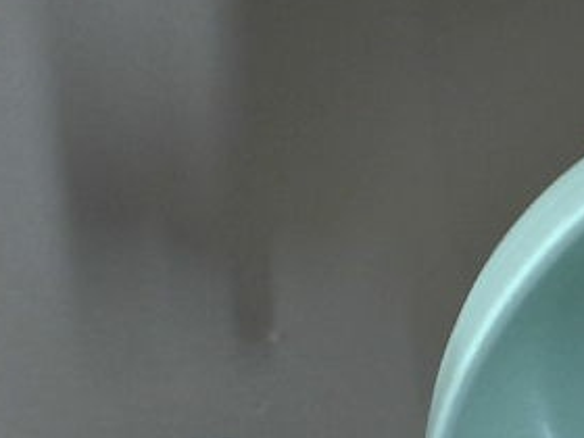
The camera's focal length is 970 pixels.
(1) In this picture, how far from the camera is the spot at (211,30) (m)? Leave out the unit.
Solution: 0.176
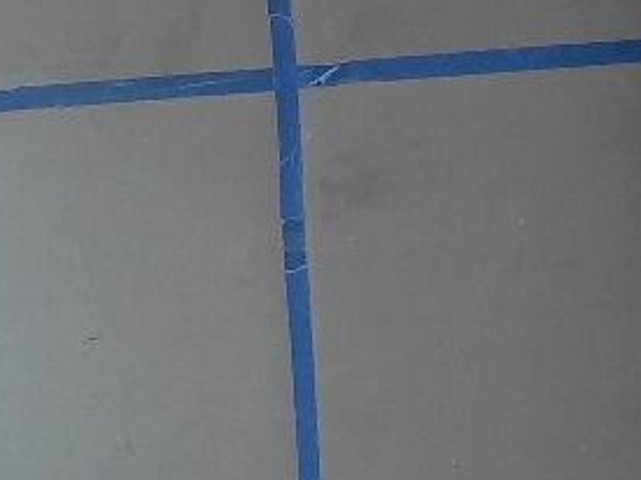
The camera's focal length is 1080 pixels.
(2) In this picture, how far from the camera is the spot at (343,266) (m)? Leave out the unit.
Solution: 0.480
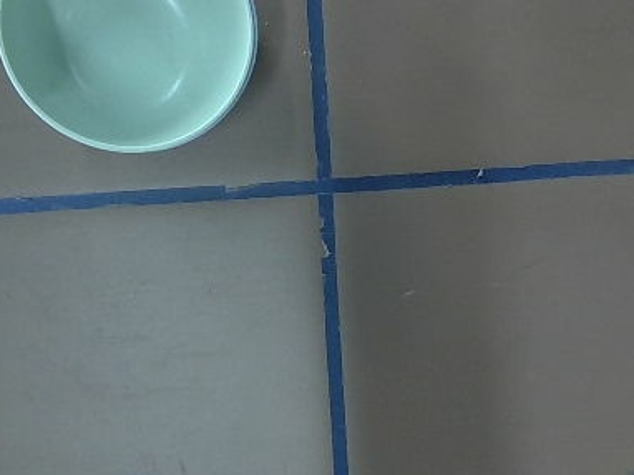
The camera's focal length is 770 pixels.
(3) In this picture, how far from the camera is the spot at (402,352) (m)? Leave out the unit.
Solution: 0.512
